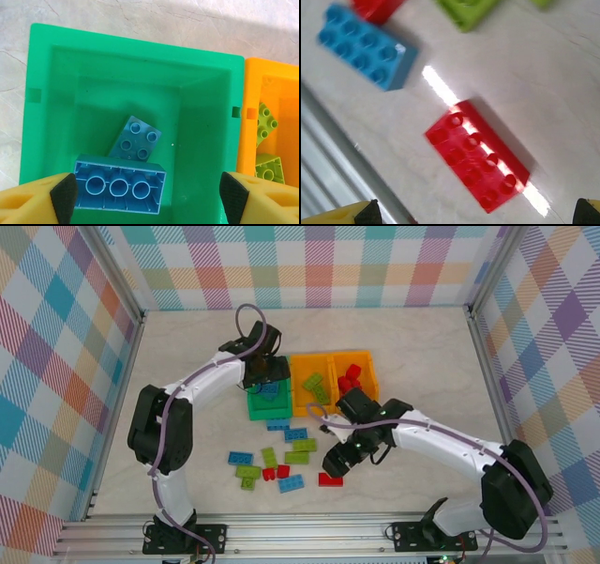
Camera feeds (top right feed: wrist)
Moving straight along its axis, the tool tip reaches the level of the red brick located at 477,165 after 2.4 in.
